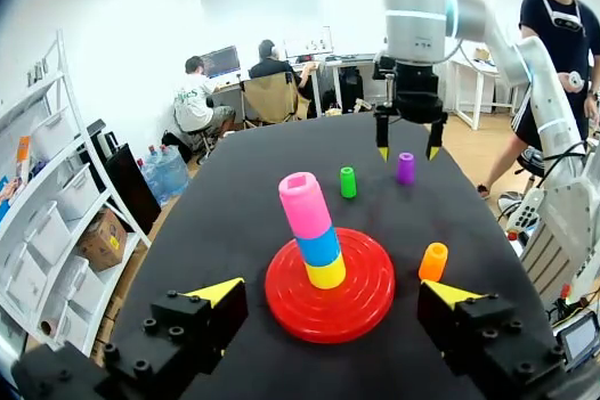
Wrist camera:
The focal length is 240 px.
Q: A guess about which side of the purple cylinder located at column 405, row 168 the pink cylinder located at column 301, row 195 is on turned out correct. Which side was guessed, right or left?
A: left
Q: Does the pink cylinder located at column 301, row 195 fail to be farther from the lens than the purple cylinder located at column 405, row 168?
A: yes
Q: Suppose the orange plastic cylinder located at column 436, row 253 and the pink cylinder located at column 301, row 195 swapped spots. In the image, which side of the orange plastic cylinder located at column 436, row 253 would the pink cylinder located at column 301, row 195 then be on: left or right?
A: right
Q: Should someone behind the camera, looking the same way, grab the orange plastic cylinder located at column 436, row 253 with their left or right hand to avoid reaching across their body?
A: right
